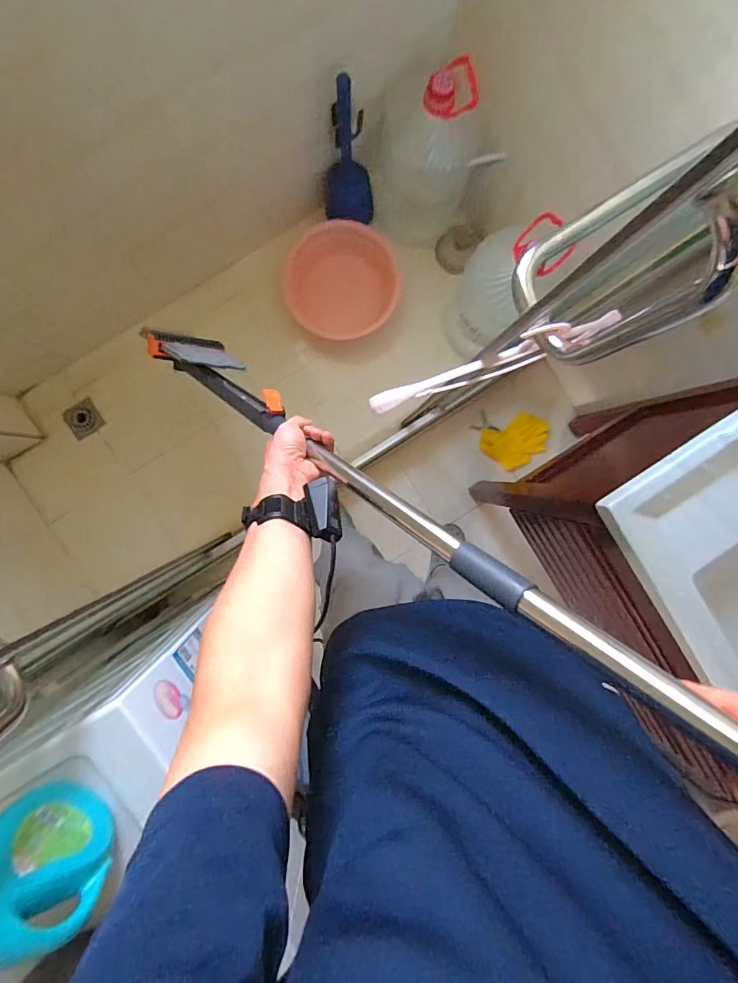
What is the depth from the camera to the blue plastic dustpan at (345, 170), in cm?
114.4
